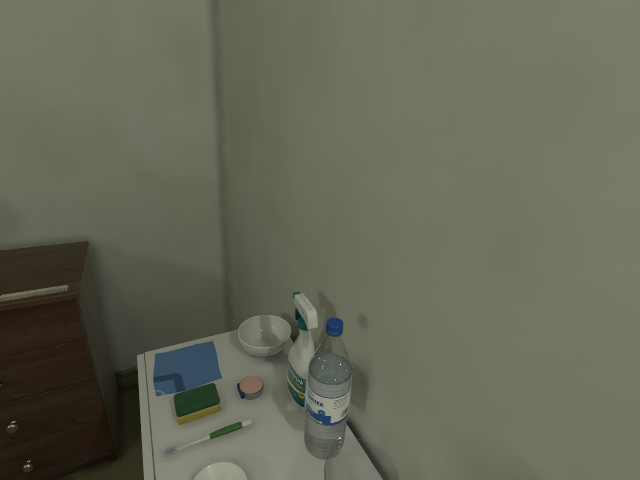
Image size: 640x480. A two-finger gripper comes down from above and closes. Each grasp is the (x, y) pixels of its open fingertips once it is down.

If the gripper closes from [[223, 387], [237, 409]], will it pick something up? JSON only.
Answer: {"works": false, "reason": "misses"}

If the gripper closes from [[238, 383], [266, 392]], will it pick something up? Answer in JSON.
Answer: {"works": true}

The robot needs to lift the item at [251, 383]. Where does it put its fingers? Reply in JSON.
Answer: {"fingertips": [[232, 391], [268, 387]]}

